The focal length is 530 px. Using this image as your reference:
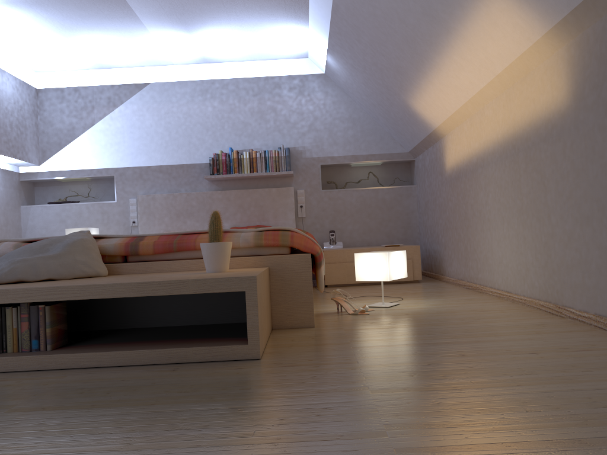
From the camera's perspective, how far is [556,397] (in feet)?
4.30

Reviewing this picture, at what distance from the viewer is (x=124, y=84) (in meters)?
5.65

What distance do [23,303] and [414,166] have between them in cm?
442

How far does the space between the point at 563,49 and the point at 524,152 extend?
0.62 metres

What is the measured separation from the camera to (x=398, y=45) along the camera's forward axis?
12.1 ft

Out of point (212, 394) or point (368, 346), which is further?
point (368, 346)

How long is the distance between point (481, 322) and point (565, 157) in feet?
2.79

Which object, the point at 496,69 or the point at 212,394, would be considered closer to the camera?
the point at 212,394

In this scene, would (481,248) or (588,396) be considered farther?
(481,248)

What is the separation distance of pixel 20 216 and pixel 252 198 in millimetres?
2494

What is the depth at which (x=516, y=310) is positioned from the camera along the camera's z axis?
9.02ft

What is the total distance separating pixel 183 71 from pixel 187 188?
1264 mm

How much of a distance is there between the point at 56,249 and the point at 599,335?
234 cm

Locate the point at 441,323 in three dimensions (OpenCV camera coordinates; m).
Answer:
(0.65, 0.45, 2.49)

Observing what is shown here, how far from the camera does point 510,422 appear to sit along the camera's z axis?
116cm

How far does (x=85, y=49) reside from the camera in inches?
200

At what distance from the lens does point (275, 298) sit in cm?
256

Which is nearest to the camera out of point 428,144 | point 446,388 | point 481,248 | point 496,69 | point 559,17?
point 446,388

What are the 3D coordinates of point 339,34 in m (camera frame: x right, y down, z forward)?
(0.30, -1.61, 4.38)

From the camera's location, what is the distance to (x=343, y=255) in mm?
4652

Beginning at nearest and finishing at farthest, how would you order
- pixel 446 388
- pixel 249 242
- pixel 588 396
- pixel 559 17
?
pixel 588 396
pixel 446 388
pixel 559 17
pixel 249 242

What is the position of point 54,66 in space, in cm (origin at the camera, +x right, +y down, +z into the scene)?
(-260, -168, 550)

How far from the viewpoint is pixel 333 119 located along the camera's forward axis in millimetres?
5628
